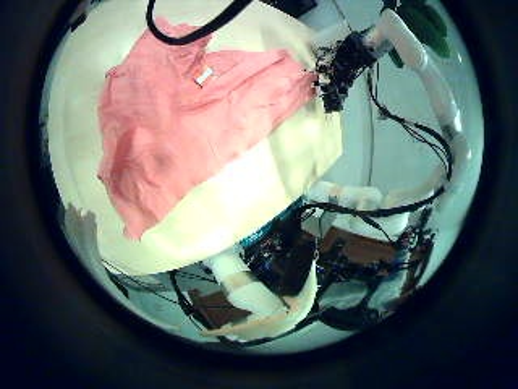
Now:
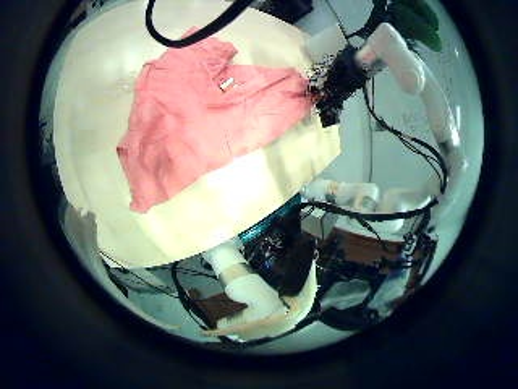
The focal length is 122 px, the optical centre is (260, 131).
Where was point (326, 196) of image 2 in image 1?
[328, 197]
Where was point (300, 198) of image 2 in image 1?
[302, 201]
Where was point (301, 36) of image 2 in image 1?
[305, 31]
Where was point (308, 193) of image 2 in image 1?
[310, 195]
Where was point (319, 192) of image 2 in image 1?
[322, 193]
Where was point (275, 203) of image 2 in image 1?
[277, 207]
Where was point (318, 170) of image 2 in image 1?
[319, 172]
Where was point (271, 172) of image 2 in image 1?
[273, 176]
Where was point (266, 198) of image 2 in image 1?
[267, 203]
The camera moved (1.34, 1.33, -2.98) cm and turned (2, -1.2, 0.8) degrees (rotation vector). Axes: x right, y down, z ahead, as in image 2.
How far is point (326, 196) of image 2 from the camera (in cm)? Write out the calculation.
Match in image 1: (328, 197)
Lens distortion: too large to triangulate
Depth: about 41.9 cm
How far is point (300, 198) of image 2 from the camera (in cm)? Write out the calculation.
Match in image 1: (302, 201)
Lens distortion: too large to triangulate
Depth: about 50.2 cm
